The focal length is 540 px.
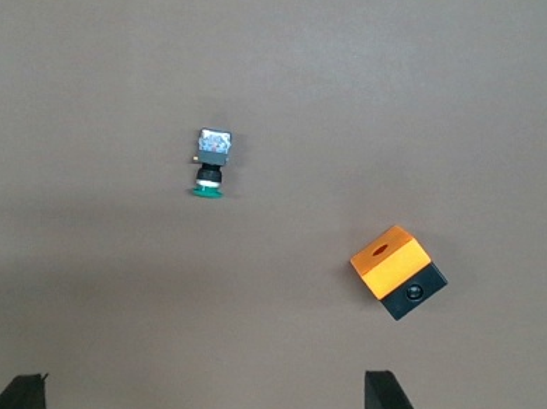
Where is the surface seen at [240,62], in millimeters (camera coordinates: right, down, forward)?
(-39, -167, 628)

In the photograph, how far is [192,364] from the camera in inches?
27.12

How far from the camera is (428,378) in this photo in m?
0.705

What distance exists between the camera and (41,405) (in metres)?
0.147

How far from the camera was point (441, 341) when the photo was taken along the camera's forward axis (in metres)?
0.696

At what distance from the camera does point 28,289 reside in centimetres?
66.2

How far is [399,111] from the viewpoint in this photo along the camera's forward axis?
2.116ft

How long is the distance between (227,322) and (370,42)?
0.380m

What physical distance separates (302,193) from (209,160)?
12.0cm

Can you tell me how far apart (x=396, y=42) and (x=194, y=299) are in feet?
1.283

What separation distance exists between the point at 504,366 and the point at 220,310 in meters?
0.364

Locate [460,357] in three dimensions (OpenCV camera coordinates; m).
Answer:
(0.234, 0.193, 0.702)

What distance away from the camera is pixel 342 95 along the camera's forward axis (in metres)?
0.639

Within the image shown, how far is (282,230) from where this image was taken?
0.664 metres

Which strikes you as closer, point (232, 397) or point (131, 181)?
point (131, 181)

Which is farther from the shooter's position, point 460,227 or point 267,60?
point 460,227

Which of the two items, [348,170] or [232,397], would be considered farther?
[232,397]

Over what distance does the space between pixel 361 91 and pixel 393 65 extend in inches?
1.89

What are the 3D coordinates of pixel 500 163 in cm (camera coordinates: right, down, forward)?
(26.9, -5.0, 66.0)

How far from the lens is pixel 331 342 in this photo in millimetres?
691

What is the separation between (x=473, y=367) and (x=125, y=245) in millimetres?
462
